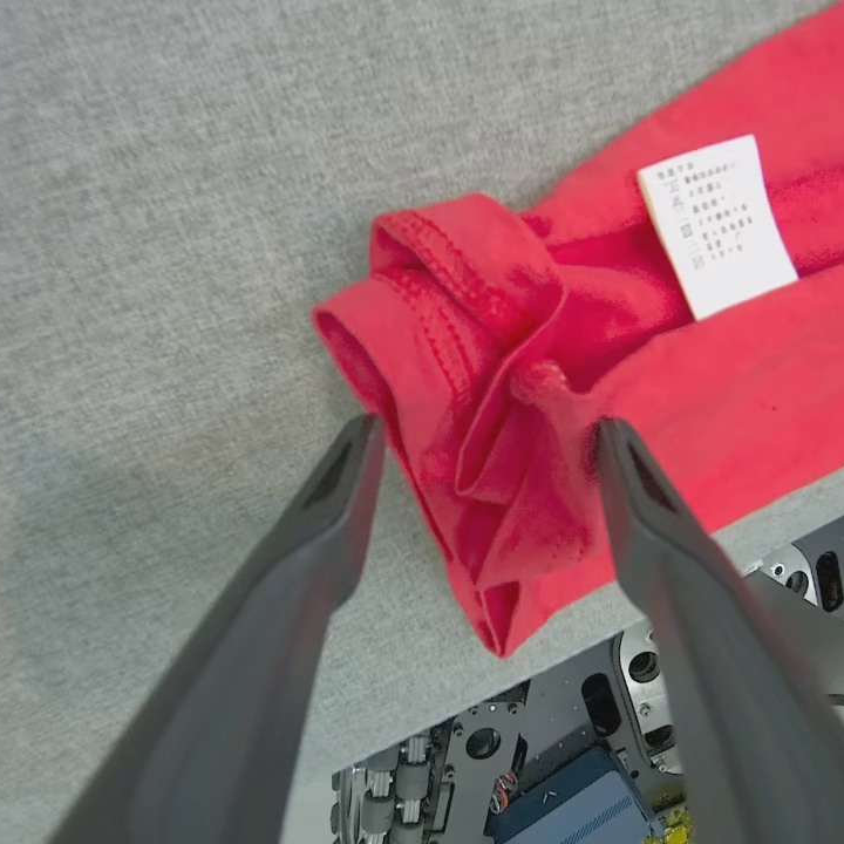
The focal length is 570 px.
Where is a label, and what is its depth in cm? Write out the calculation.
Location: (703, 185)
Opposite edges: (694, 152), (743, 301)
Span in pixels = √((743 − 694)² + (301 − 152)²) = 157 px
Actual span ≈ 3.6 cm
Depth = focal length × actual span ÷ span in pixels = 570 × 3.6 ÷ 157 = 13.1 cm
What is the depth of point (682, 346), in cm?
12.9
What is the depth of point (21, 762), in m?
0.136
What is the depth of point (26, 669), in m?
0.129
